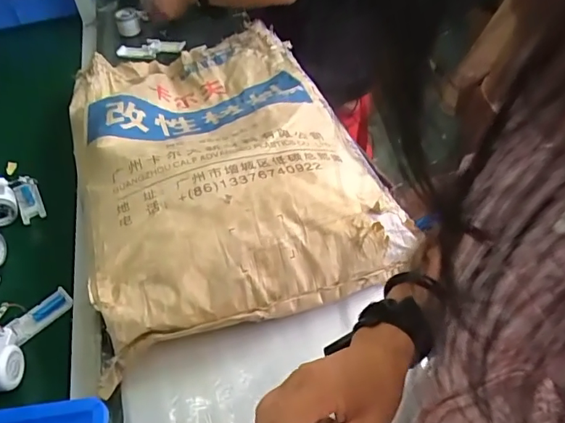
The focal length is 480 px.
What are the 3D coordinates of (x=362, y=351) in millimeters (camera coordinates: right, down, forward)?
(60, 107, 375)

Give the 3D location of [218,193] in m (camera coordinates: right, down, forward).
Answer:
(-0.088, -0.025, 0.649)

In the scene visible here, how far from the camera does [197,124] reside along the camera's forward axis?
890 mm

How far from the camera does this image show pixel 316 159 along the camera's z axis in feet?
2.380

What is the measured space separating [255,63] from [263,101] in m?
0.170

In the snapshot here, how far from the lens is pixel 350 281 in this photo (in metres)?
0.643

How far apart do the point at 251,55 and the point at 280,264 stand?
59.8cm

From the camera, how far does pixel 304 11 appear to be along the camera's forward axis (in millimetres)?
1121

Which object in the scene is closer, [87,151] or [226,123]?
[87,151]

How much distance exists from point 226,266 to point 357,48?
2.990 ft

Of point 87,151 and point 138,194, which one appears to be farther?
point 87,151

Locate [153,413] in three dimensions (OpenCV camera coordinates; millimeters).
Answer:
(-154, 241, 563)

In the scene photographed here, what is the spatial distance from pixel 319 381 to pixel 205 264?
11.62 inches

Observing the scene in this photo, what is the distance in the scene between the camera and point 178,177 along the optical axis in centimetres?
67.6

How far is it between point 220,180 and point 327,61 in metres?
0.694

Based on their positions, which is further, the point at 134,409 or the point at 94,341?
the point at 94,341

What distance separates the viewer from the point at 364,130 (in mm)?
1620

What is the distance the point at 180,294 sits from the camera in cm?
58.4

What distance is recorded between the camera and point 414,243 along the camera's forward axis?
0.671 meters

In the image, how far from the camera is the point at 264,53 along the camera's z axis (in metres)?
1.044

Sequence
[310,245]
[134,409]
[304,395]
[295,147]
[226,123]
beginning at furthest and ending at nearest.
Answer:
[226,123], [295,147], [310,245], [134,409], [304,395]

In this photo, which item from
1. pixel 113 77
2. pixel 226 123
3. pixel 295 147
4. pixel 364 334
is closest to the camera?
pixel 364 334

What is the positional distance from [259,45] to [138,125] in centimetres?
37.5
